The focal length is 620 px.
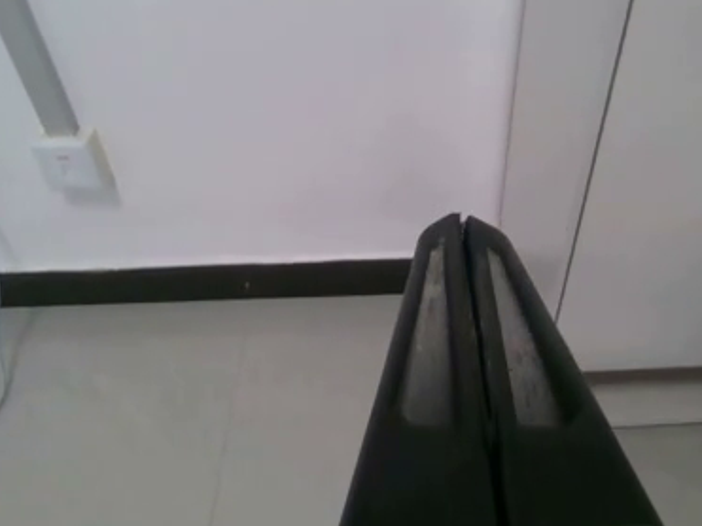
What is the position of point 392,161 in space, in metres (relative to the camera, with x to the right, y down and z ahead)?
(0.052, -0.124, 0.757)

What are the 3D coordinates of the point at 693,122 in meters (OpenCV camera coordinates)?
(0.253, -0.104, 0.431)

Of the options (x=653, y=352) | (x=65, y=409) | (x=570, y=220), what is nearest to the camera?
(x=570, y=220)

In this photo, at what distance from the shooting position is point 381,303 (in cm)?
88.4

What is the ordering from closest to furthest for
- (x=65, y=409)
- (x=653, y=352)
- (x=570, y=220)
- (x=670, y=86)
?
(x=670, y=86)
(x=570, y=220)
(x=653, y=352)
(x=65, y=409)

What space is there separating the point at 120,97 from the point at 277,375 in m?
0.382

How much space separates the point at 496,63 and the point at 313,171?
0.253 meters

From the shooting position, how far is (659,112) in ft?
1.397

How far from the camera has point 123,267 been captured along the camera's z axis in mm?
874

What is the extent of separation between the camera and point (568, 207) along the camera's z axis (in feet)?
1.635

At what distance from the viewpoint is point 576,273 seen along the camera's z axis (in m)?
0.532

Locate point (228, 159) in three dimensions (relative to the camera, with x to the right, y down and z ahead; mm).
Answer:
(-146, -123, 760)

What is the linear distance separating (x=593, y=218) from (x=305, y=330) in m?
0.472

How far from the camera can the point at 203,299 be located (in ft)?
2.952

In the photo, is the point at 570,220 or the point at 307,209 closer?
the point at 570,220

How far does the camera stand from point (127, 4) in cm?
64.5

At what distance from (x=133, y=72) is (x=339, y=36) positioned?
0.748 ft

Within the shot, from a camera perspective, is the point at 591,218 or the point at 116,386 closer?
the point at 591,218

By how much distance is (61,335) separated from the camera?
0.882 m

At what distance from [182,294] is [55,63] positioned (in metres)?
0.340

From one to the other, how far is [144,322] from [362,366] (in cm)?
31.3

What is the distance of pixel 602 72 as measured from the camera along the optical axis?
40.5 cm

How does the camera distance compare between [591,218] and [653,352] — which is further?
[653,352]
